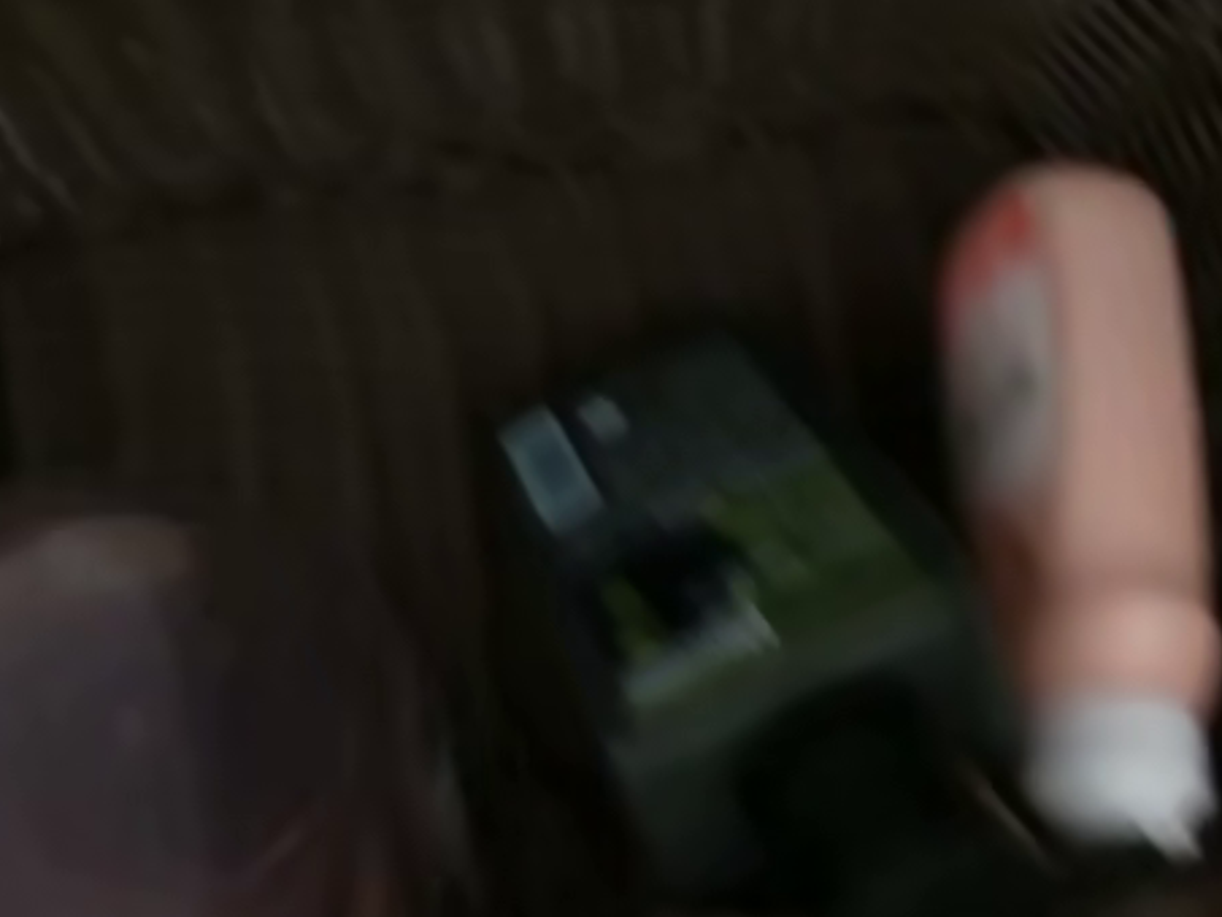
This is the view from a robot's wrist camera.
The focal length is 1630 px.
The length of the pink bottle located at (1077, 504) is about 12 centimeters.
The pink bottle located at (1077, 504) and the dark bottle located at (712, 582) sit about 6 centimeters from each other.
